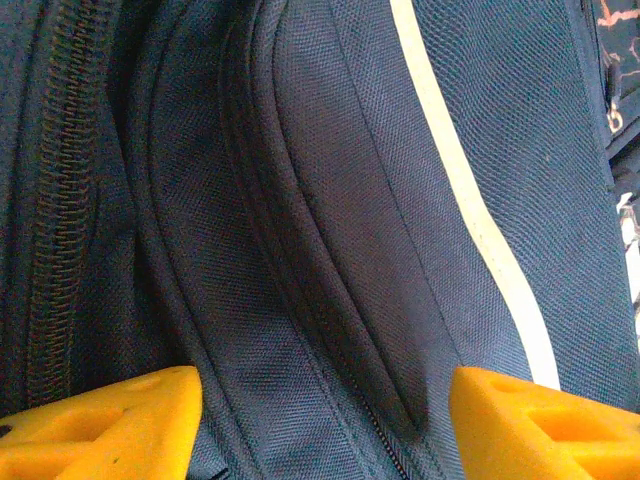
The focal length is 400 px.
Does the camera see the spot at (213,161) at a greater distance than the spot at (22,393)?
yes

How far does the camera sit from the spot at (323,417), in centimeters? Roughly is fine.
10 centimetres

Distance of the spot at (318,240) from the lens, in centimeters? Roughly is fine.
9 centimetres

